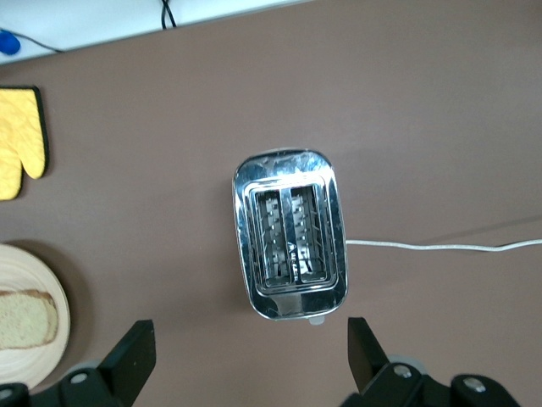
Along the camera's viewing axis, pixel x=526, y=175 is 25.3 inches out.
The distance between the lens and pixel x=376, y=47 is 25.3 inches.
Pixel x=150, y=91 is at a depth of 25.6 inches.
Relative to the camera, pixel x=93, y=82 sits at a depth of 25.6 inches.
Along the camera's viewing axis, pixel x=252, y=29 is 25.4 inches out.
The distance from the camera to pixel x=90, y=101 is 25.7 inches.
